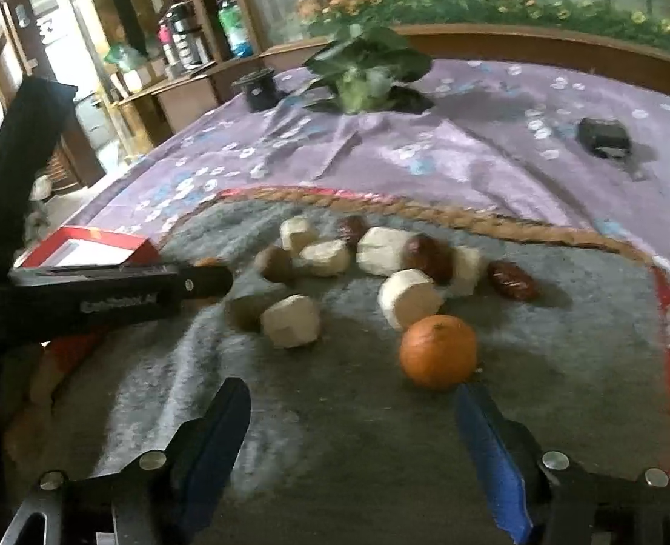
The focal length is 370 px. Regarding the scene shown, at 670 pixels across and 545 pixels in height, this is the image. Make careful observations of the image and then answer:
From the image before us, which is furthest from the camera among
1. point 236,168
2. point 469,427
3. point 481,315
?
point 236,168

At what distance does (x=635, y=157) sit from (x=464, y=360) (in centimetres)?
30.6

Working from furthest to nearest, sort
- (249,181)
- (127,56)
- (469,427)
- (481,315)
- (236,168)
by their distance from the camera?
(127,56), (236,168), (249,181), (481,315), (469,427)

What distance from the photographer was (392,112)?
389mm

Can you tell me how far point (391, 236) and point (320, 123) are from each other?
0.300m

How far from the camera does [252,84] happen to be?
21.48 inches

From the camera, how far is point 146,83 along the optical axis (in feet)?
5.566

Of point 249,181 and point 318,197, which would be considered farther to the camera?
point 249,181

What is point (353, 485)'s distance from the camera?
5.50 inches

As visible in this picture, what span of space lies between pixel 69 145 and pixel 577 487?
13.617 ft

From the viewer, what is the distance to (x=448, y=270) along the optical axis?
0.190 metres

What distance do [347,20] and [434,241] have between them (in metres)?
1.362

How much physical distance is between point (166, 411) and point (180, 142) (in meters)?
0.498

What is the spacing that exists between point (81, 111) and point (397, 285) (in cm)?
465.2

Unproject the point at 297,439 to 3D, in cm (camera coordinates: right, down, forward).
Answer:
(-1.8, 7.7, 16.1)

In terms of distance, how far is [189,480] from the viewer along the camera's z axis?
2.55 inches

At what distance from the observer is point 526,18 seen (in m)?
0.892

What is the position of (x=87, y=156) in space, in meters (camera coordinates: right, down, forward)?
(-2.549, -1.226, 3.105)

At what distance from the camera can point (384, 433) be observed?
0.155 metres

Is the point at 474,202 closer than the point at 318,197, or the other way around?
the point at 474,202

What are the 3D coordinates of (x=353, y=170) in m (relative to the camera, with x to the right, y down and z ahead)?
(0.017, -0.094, 0.334)

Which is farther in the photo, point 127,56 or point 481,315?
point 127,56

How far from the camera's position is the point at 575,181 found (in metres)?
0.258
